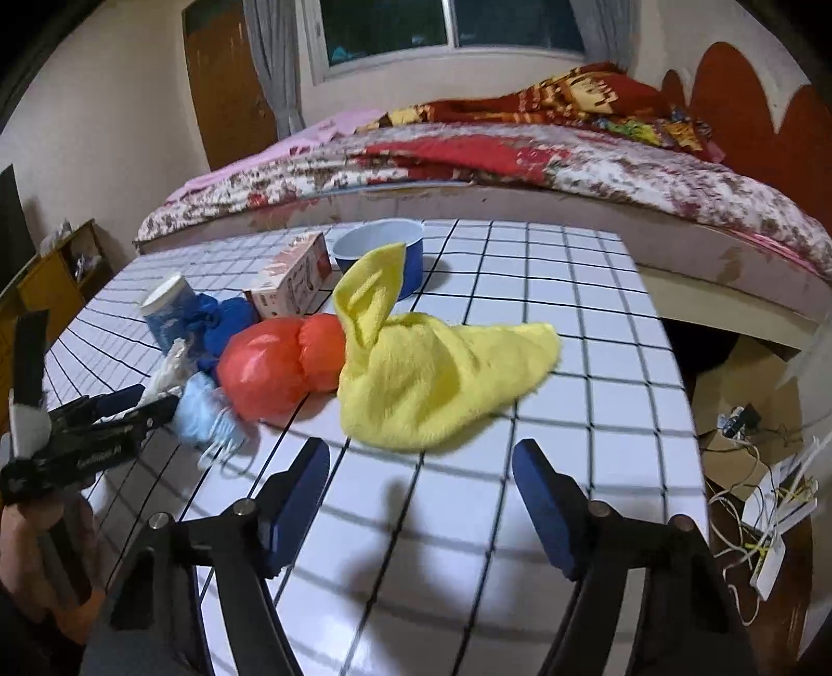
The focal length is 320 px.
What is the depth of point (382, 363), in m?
0.148
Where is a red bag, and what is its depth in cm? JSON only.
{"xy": [281, 364], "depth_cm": 17.6}
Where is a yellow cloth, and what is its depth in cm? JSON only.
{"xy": [431, 375], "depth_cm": 15.7}
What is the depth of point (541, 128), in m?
0.662
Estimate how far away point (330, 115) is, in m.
1.531
